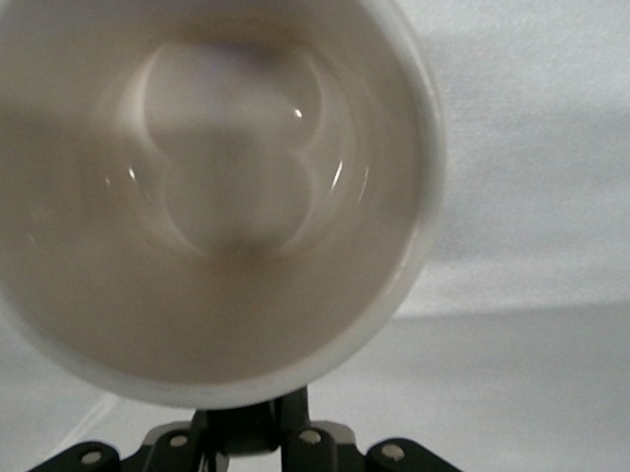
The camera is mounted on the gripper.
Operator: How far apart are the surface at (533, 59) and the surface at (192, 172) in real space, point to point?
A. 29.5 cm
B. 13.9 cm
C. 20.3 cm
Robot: B
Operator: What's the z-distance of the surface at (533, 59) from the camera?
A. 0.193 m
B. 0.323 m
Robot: A
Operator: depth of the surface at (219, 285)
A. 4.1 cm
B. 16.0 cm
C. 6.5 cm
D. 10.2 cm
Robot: B
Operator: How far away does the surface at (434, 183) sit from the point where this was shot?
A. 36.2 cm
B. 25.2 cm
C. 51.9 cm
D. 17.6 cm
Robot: D
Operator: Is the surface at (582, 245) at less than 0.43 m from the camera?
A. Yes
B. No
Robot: A
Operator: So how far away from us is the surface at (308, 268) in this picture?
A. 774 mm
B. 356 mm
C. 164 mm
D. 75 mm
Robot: C
